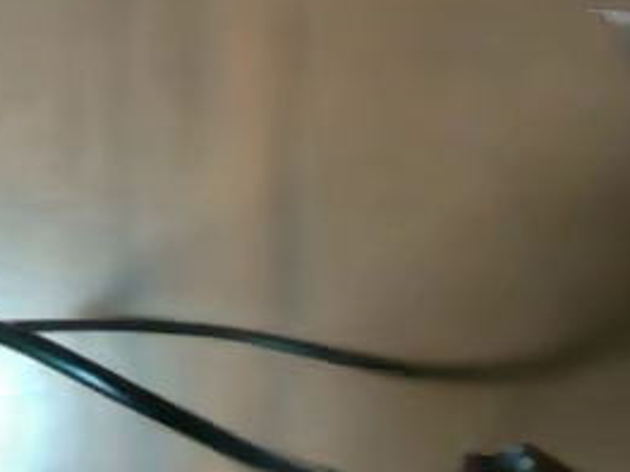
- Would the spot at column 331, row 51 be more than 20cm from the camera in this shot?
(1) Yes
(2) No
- (1)
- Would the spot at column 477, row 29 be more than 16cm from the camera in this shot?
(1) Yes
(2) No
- (1)
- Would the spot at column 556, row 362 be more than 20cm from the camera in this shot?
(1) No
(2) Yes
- (2)
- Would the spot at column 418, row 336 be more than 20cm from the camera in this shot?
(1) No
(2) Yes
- (2)
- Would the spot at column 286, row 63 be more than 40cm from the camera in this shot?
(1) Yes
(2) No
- (2)
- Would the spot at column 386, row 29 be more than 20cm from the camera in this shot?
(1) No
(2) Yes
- (2)
